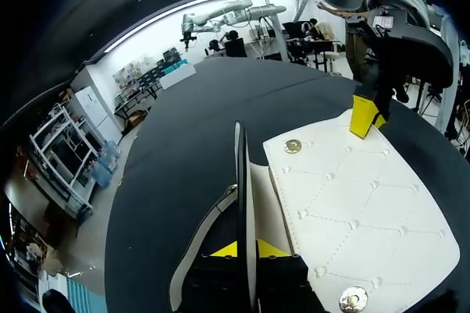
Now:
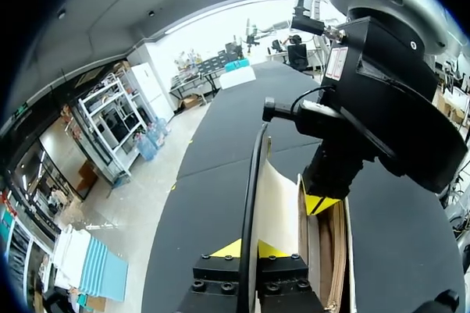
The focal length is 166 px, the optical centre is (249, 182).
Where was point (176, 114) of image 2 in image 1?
[124, 135]
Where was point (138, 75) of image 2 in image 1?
[82, 100]
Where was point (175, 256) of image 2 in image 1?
[129, 260]
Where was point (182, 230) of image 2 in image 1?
[132, 225]
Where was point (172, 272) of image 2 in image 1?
[131, 284]
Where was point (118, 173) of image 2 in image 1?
[80, 208]
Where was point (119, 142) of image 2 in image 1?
[73, 174]
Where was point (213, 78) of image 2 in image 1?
[155, 90]
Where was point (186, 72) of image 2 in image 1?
[128, 90]
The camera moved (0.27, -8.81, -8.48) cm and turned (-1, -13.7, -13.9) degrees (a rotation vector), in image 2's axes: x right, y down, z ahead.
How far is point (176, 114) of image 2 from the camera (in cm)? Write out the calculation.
Same point in image 1: (124, 135)
Lens distortion: too large to triangulate
Depth ~ 444.1 cm
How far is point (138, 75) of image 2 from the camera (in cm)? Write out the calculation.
Same point in image 1: (82, 100)
Lens distortion: too large to triangulate
Depth ~ 290.2 cm
